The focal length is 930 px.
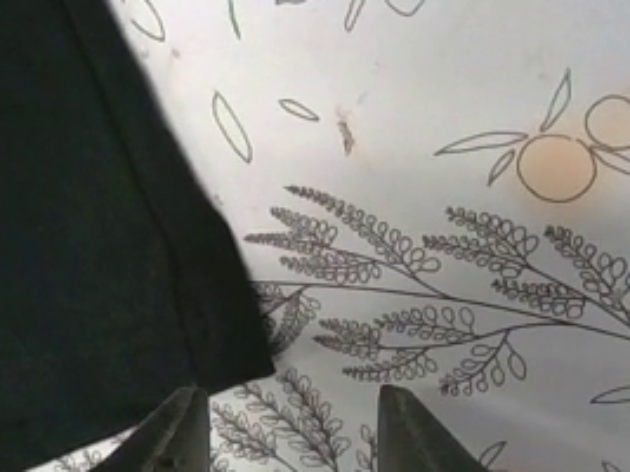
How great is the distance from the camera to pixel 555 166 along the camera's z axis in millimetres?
140

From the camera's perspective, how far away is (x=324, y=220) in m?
0.160

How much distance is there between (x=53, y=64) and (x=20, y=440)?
88 mm

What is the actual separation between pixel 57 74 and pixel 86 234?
31 mm

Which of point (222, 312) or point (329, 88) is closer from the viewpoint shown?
point (329, 88)

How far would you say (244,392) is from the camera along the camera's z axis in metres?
0.181

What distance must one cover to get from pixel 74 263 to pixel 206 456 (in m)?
0.059

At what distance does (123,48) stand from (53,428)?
88mm

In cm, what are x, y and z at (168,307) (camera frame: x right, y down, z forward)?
(-2.8, 1.4, 17.6)

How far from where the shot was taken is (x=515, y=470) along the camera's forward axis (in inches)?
6.33

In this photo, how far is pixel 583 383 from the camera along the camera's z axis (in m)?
0.150

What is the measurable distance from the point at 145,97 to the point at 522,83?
0.067 m

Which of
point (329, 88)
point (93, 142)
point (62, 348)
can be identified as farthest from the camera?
point (62, 348)

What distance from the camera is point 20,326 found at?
19.5cm

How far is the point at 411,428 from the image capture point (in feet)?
0.394

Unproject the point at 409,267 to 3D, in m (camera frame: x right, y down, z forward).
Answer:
(0.016, 0.005, 0.156)

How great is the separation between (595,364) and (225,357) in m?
0.067

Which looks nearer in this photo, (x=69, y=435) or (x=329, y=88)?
(x=329, y=88)

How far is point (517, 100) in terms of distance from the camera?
5.48 inches

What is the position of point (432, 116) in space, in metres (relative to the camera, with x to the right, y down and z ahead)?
(0.018, -0.018, 0.146)

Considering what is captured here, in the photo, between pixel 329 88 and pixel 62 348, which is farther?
pixel 62 348

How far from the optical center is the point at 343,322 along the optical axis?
6.52 inches

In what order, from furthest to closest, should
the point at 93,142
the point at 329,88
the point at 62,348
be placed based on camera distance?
the point at 62,348, the point at 93,142, the point at 329,88
